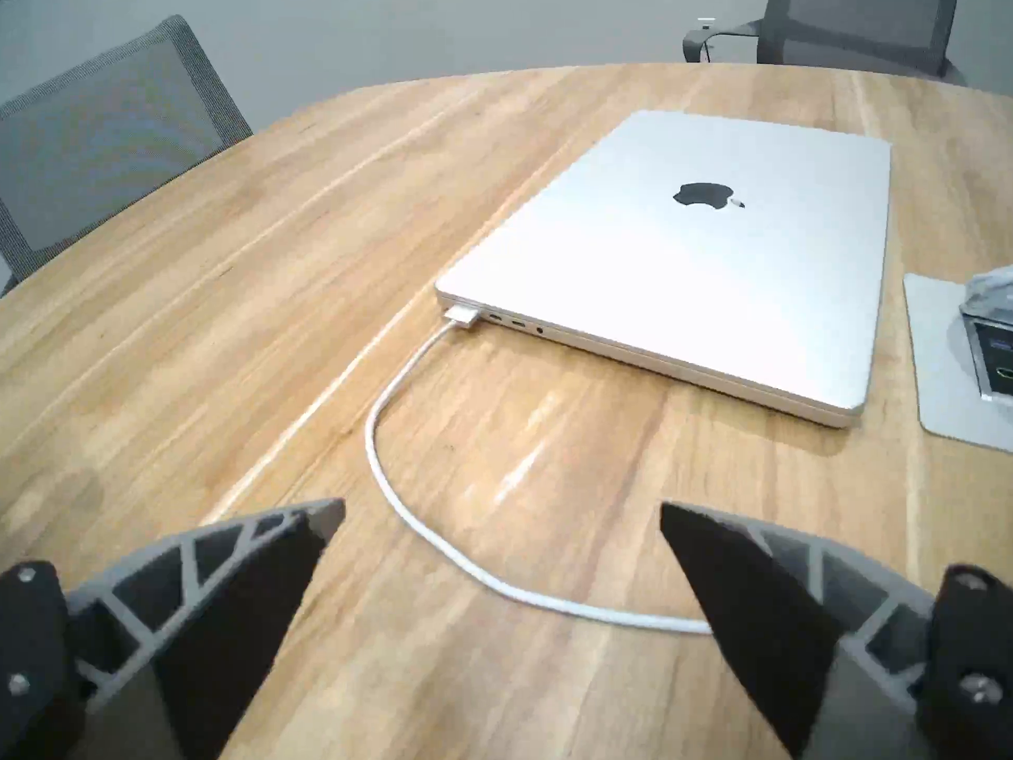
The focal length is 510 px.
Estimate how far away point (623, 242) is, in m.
0.29
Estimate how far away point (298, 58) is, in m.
1.99
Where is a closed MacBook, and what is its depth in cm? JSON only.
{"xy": [705, 265], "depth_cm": 26.7}
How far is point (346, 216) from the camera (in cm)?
42.3
